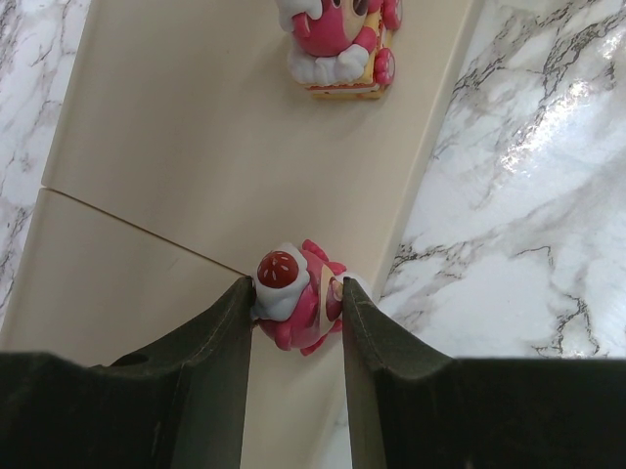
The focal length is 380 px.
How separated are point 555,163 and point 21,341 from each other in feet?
1.144

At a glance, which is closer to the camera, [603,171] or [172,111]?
[603,171]

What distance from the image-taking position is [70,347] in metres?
0.250

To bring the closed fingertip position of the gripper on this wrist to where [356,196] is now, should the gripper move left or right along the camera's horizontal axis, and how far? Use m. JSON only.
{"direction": "right", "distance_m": 0.026}

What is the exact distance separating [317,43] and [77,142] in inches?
7.58

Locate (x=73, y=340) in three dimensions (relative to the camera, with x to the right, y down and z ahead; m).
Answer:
(-0.159, 0.067, 0.249)

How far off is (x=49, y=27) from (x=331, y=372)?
352mm

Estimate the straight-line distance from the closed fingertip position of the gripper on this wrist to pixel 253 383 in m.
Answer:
0.080

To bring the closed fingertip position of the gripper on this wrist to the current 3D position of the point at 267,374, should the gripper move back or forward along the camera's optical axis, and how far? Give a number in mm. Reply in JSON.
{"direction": "forward", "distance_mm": 47}

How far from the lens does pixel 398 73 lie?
0.583 ft

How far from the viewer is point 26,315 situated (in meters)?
0.266

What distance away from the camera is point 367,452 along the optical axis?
0.246 feet

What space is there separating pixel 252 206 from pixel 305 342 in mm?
91

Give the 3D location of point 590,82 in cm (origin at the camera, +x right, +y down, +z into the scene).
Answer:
(12.5, -7.2, 17.3)

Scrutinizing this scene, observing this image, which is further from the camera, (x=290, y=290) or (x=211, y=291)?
(x=211, y=291)

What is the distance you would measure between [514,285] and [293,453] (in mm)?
136

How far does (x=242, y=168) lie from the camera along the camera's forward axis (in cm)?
20.8

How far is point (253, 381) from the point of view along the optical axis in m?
0.199

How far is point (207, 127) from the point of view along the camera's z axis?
0.218m

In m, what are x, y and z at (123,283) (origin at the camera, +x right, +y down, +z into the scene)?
(-0.119, 0.028, 0.236)

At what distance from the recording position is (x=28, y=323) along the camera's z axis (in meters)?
0.265

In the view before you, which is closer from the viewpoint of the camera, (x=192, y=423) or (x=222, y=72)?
(x=192, y=423)

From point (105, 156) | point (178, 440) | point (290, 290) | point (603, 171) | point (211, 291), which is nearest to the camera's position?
point (178, 440)

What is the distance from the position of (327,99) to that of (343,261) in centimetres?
8.1

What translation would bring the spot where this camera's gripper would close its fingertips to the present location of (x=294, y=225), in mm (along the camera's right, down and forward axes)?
(-4, -26, 46)

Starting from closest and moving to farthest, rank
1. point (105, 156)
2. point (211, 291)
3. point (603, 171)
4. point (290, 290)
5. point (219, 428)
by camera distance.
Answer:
point (219, 428) → point (290, 290) → point (603, 171) → point (211, 291) → point (105, 156)

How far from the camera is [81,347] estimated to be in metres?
0.247
